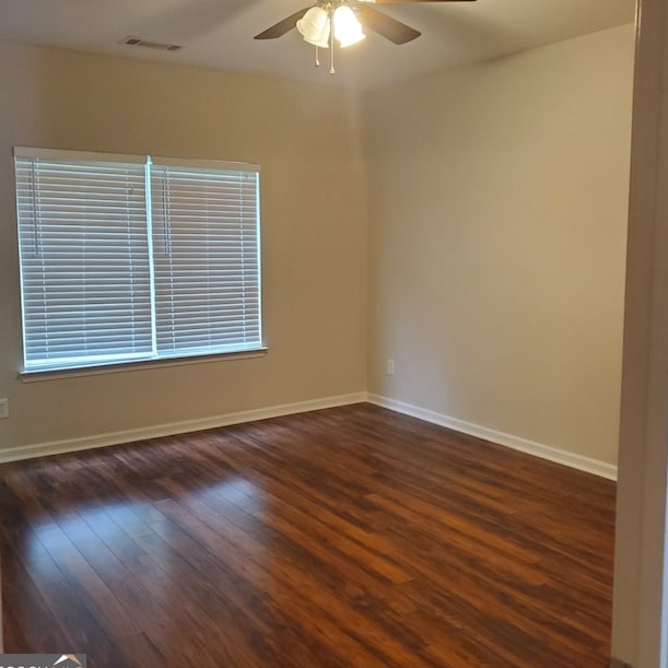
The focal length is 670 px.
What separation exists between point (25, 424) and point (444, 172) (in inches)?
128

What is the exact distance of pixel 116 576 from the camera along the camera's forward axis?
273 centimetres

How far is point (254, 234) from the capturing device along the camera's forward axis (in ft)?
16.5

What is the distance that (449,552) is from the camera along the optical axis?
115 inches

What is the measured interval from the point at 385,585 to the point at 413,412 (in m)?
2.63

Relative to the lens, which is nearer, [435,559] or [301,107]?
[435,559]

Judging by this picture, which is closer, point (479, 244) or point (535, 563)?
point (535, 563)

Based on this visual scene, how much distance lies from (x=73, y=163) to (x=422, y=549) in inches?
124

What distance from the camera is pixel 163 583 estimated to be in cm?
267

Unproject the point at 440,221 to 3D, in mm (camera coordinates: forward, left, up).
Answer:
(4818, -762, 809)

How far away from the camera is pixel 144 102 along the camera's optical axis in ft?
14.5

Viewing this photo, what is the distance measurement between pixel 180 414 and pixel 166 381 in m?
0.27

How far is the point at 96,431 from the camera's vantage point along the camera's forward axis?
4477 millimetres

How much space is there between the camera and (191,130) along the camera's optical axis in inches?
182

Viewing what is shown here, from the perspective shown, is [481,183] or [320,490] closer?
[320,490]

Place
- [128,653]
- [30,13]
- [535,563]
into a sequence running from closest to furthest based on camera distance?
1. [128,653]
2. [535,563]
3. [30,13]

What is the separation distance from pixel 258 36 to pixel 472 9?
109cm

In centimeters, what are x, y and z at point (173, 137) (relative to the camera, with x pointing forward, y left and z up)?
(456, 109, 134)

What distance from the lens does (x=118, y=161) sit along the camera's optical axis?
172 inches

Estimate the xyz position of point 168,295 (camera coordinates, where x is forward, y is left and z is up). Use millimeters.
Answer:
(4685, 1156, 268)

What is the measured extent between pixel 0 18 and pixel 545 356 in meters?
3.63

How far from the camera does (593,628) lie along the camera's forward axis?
2336 millimetres

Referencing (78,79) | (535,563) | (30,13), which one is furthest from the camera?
(78,79)
